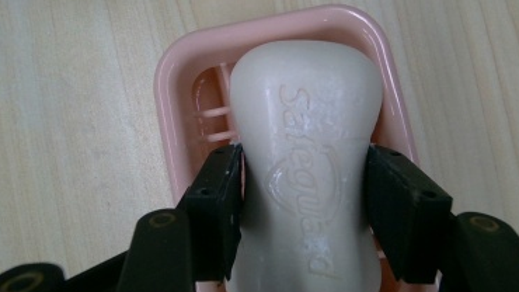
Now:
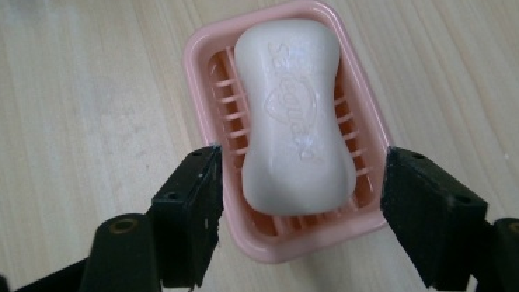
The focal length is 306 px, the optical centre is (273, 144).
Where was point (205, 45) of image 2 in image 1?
[190, 62]
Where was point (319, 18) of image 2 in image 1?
[358, 43]
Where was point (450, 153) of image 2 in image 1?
hidden
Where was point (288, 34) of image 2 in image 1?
[312, 74]
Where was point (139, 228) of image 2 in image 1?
on the gripper
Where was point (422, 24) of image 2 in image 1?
[492, 47]
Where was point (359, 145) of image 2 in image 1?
hidden
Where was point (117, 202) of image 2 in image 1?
[67, 247]
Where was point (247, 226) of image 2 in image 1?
out of view
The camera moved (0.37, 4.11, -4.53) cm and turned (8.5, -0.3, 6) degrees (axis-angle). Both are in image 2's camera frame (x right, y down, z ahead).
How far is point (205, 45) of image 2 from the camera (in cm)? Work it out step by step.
Same point in image 1: (190, 62)
Lens distortion: small
Without the rotation = (190, 62) rotated by (-8.5, 0.3, -6) degrees = (188, 118)
Shift in y = 118 - 45 = 73 px
Pixels from centre = 118 - 144 = -26 px
Depth = (focal length * move down - pixels from centre * move ahead) / shift = (306 * 4.11 - (-26) * (-4.53)) / 73 = (1257.66 - 117.78) / 73 = 1139.88 / 73 = 15.6 cm
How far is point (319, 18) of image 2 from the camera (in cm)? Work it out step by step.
Same point in image 1: (358, 43)
Lens distortion: small
Without the rotation = (358, 43) rotated by (-8.5, 0.3, -6) degrees = (348, 83)
Shift in y = 83 - 18 = 65 px
Pixels from centre = 83 - 144 = -61 px
Depth = (focal length * move down - pixels from centre * move ahead) / shift = (306 * 4.11 - (-61) * (-4.53)) / 65 = (1257.66 - 276.33) / 65 = 981.33 / 65 = 15.1 cm
